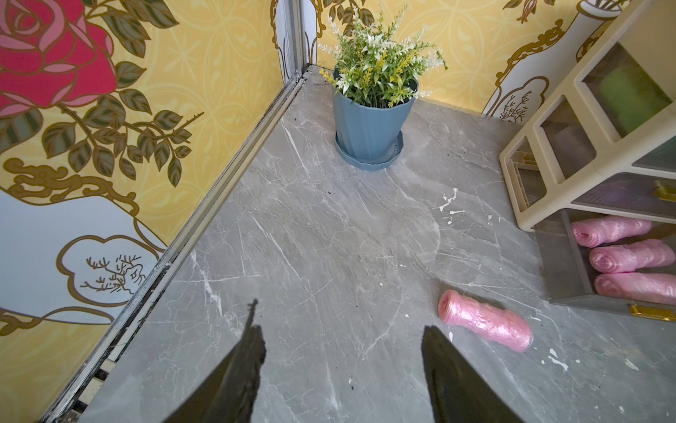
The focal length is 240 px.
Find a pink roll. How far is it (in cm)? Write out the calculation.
Location: (498, 325)
Edges: (480, 335), (491, 306)
Size in the image = sqrt((491 - 480)^2 + (335 - 306)^2) = 31 px
Actual size ≈ 3.7 cm
Distance = focal length * actual size / size in the image = 240 * 3.7 / 31 = 28.6 cm
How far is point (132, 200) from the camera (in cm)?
30.7
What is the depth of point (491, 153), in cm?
47.8
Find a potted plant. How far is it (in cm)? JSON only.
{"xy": [379, 69], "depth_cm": 30.5}
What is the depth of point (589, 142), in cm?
29.4
